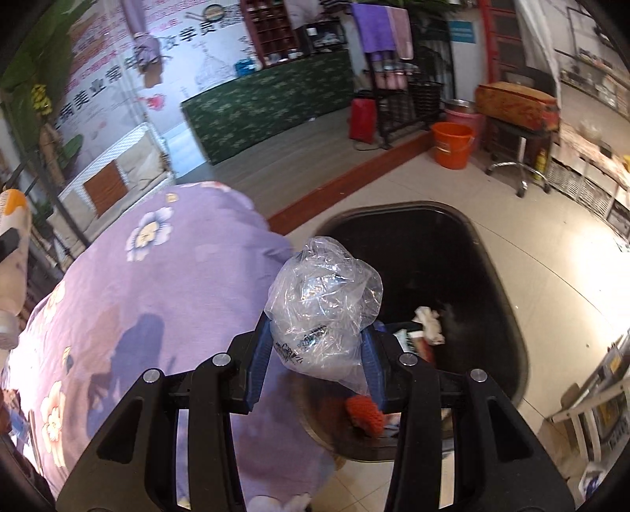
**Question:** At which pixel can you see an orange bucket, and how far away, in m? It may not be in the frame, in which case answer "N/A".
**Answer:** [451, 144], 1.25m

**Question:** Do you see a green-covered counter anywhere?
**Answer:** yes

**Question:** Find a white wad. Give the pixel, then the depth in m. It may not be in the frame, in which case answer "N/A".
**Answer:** [429, 319], 0.39m

